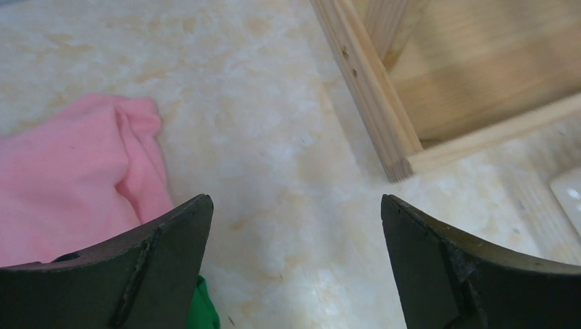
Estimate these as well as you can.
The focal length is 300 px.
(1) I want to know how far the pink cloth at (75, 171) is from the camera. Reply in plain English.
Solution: The z-distance from the camera to the pink cloth at (75, 171) is 23.6 centimetres.
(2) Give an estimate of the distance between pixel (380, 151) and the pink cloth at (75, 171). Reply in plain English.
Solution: The 3D distance between pixel (380, 151) and the pink cloth at (75, 171) comes to 26.2 centimetres.
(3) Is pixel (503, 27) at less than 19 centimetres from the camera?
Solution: no
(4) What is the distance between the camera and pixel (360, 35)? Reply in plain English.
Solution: Pixel (360, 35) sits 25.7 centimetres from the camera.
